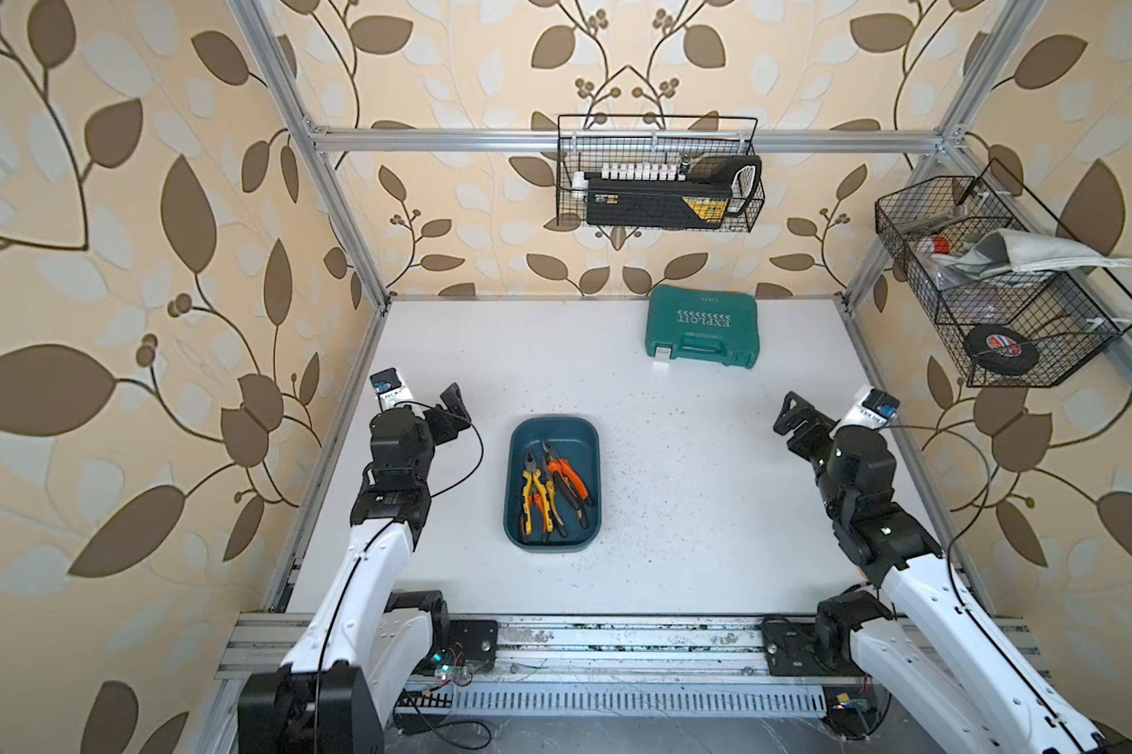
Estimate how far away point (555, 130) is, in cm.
91.0
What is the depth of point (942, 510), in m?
0.940
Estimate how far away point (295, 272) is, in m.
0.923
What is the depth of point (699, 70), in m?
0.858
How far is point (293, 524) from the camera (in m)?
0.928
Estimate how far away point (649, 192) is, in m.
0.842
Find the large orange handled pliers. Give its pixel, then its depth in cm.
(566, 476), 91.5 cm
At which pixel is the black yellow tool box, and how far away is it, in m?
(701, 200), 0.853 m
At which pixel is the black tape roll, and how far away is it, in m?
(1001, 350), 0.734 m
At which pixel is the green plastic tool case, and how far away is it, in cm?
(682, 322), 112.2 cm
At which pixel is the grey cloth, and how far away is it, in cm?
(1003, 251), 65.0 cm
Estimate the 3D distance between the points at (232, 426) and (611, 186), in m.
0.713
